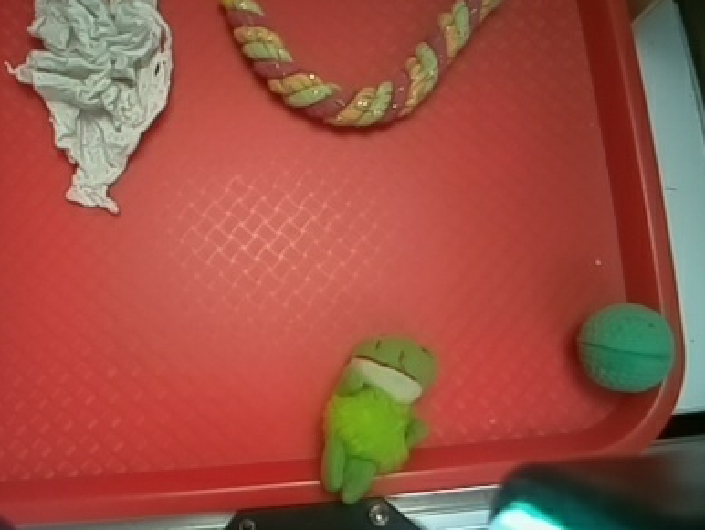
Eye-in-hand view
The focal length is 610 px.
The tray at (271, 258) lies at roughly 29 cm from the camera.
Between the point at (609, 174) and the point at (10, 399), the one that lies farther from the camera is the point at (609, 174).
Taking depth into account, the tray at (271, 258) and the white paper at (97, 70) are 13 cm apart.
The point at (338, 21) lies at roughly 32 cm from the camera.
The range from the camera to the white paper at (97, 70) is 29 cm.
